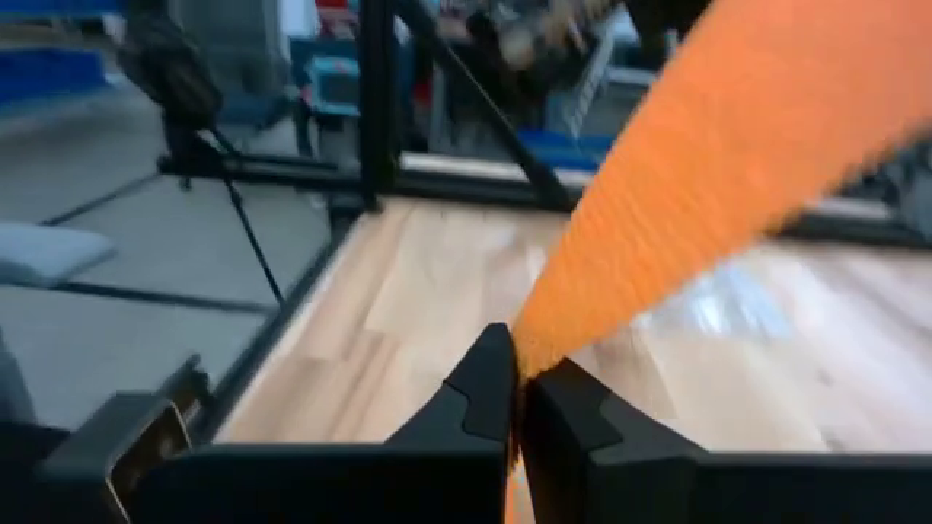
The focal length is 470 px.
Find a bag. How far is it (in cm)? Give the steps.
Position in the image: (160, 60)
Edges: (146, 94), (195, 46)
Size in pixels = sqrt((195 - 146)**2 + (94 - 46)**2) = 69 px
True size ~ 7.7 cm
Depth = focal length * true size / size in pixels = 470 * 7.7 / 69 = 52.4 cm
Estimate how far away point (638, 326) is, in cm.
38.5
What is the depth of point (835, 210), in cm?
63.5
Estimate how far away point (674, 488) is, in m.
0.040
